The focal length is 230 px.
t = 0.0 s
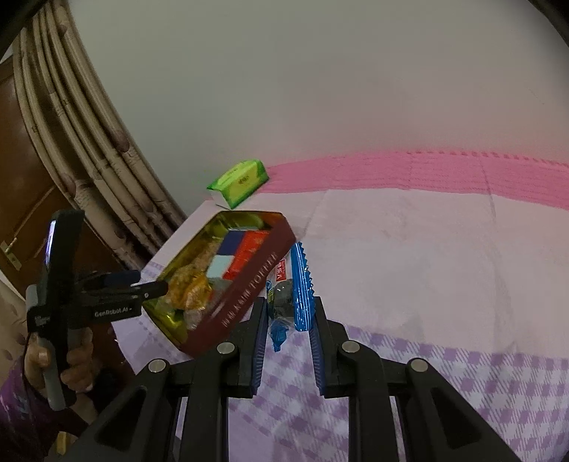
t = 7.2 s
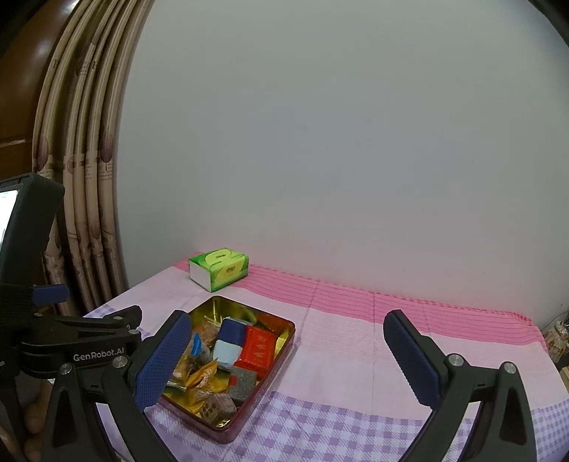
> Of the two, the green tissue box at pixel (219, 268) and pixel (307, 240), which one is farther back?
Pixel (307, 240).
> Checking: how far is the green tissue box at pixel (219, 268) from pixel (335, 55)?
25 inches.
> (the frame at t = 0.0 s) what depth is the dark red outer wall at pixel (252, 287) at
11 inches.
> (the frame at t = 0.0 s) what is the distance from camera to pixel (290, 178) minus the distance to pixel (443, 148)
7 inches.
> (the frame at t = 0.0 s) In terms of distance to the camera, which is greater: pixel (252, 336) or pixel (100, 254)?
Pixel (100, 254).
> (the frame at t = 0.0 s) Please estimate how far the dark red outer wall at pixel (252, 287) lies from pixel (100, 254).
40 inches.
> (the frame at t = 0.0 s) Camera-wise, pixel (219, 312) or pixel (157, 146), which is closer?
Pixel (219, 312).
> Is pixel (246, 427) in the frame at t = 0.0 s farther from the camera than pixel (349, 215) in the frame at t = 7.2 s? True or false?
False.
